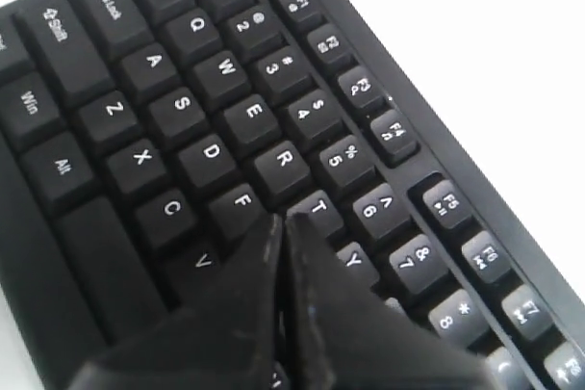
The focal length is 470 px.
If I wanted my jaws lined up with the keyboard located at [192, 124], how far would I slide sideways?
Answer:
28 mm left
the depth at the keyboard?
Answer:
approx. 152 mm
